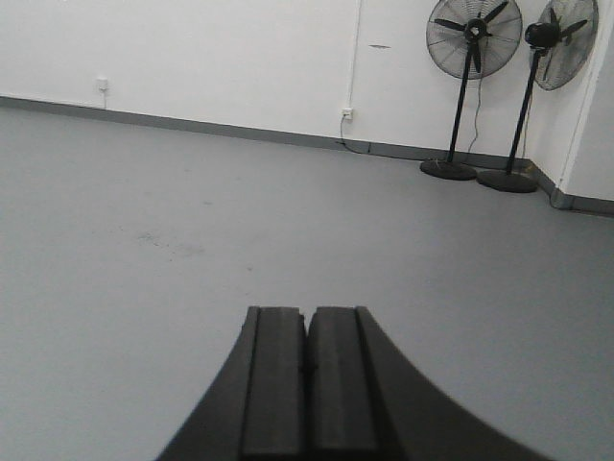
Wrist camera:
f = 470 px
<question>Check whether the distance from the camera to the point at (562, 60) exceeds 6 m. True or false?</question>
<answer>false</answer>
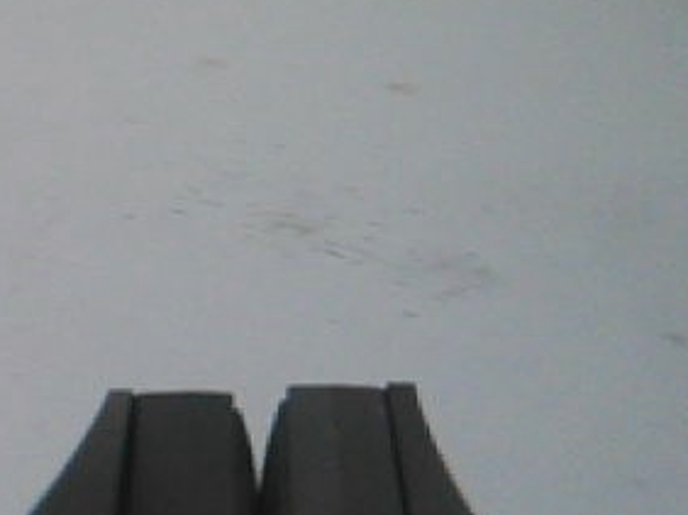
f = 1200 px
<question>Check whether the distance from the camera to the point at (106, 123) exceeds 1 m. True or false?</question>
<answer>true</answer>
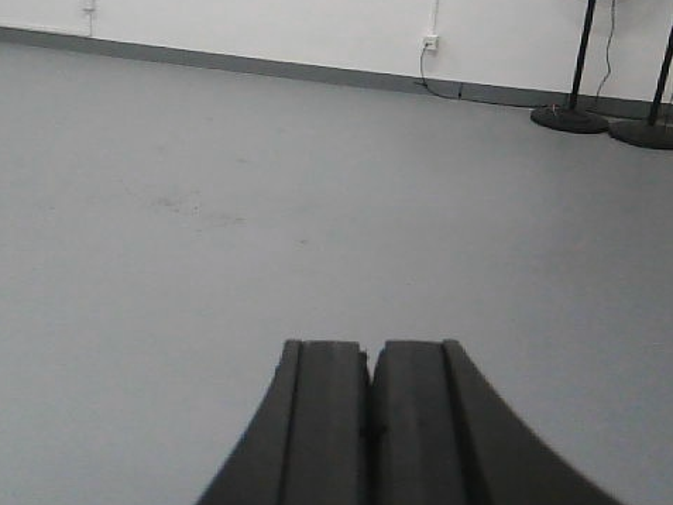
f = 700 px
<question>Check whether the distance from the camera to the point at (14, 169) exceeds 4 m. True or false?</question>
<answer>false</answer>
